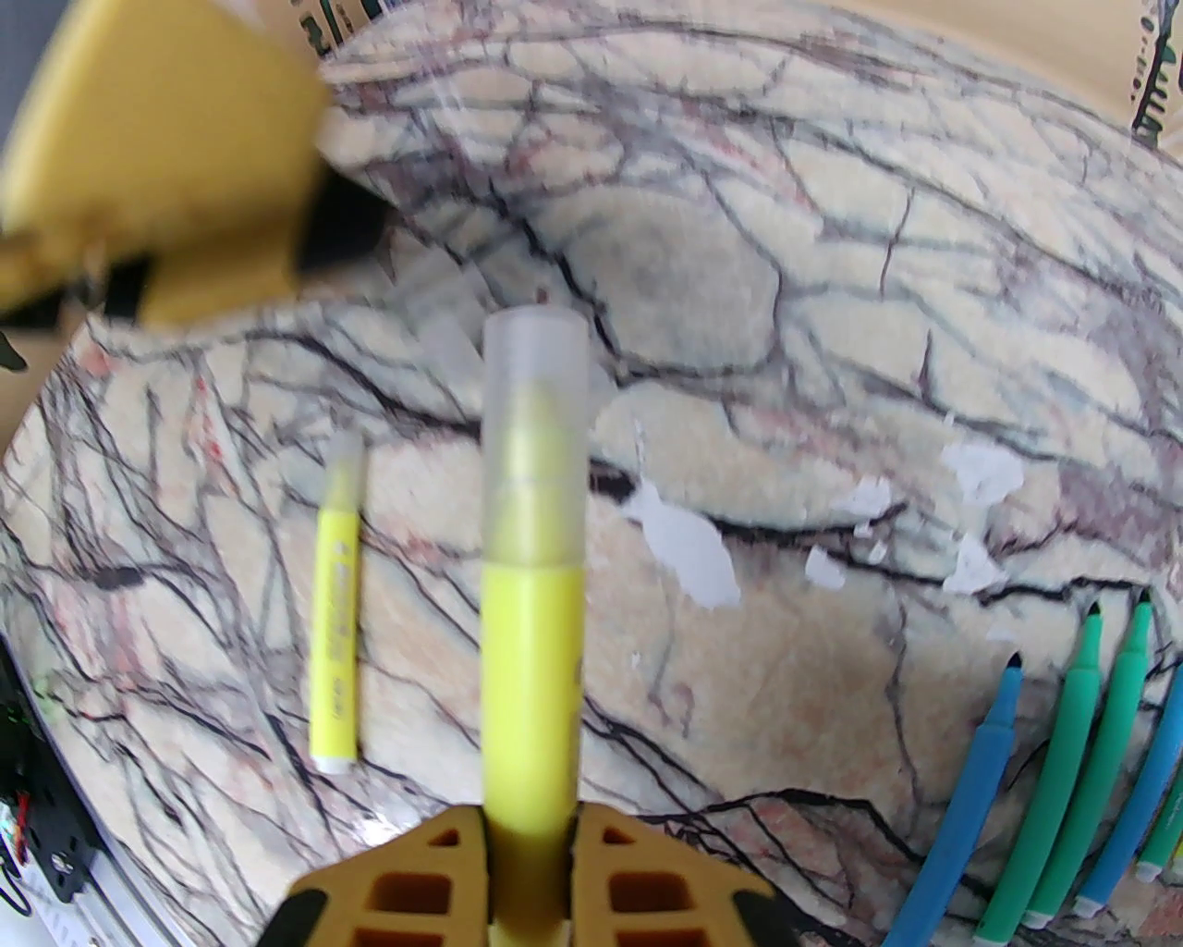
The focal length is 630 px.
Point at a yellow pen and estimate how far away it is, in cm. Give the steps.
Pixel: (536, 347)
Endpoints: (482, 625), (582, 627)
Size in the image = sqrt((582 - 482)^2 + (627 - 625)^2) = 100 px
Actual size ≈ 1.4 cm
Distance from the camera = focal length * actual size / size in the image = 630 * 1.4 / 100 = 8.8 cm
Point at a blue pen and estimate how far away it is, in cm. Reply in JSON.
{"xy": [938, 879], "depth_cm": 11.9}
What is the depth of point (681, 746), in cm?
17.2
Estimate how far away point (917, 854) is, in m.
0.133
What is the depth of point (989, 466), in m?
0.174
